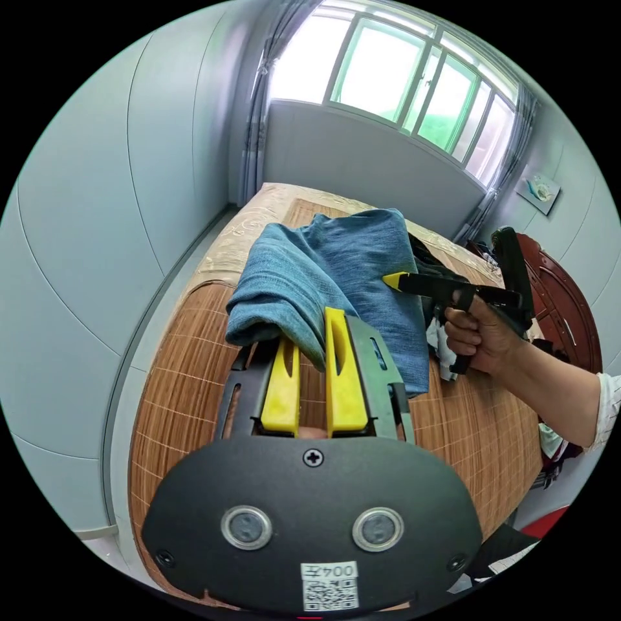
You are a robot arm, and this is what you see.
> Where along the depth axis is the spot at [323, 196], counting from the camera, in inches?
approx. 37.9 in
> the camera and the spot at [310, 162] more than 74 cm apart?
yep
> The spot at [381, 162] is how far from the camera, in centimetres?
approx. 133.6 cm
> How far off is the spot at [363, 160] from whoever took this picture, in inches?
approx. 53.5 in
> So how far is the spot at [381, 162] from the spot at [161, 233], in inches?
approx. 78.4 in
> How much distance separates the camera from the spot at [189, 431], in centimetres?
approx. 22.5 cm
